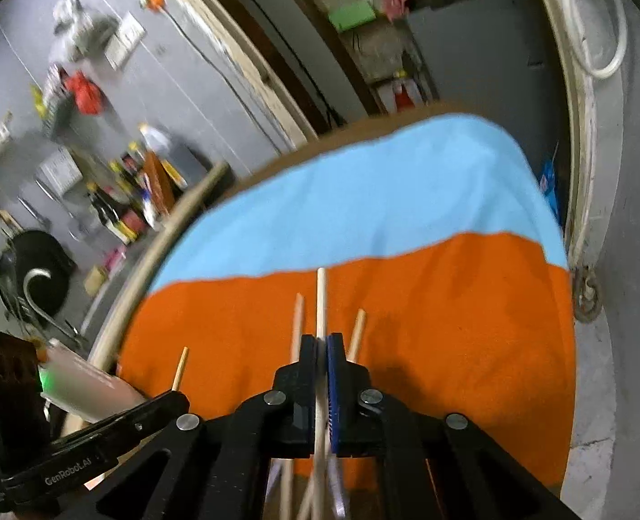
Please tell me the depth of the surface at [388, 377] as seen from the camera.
14 cm.
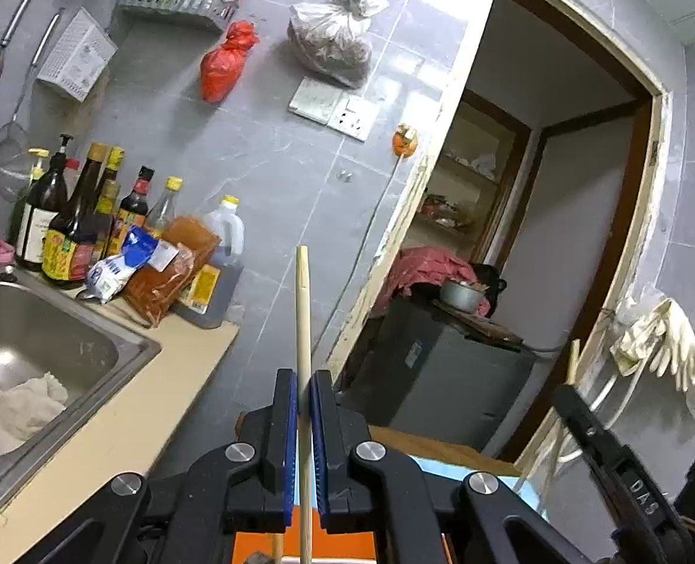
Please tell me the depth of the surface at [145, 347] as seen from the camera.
49 cm.
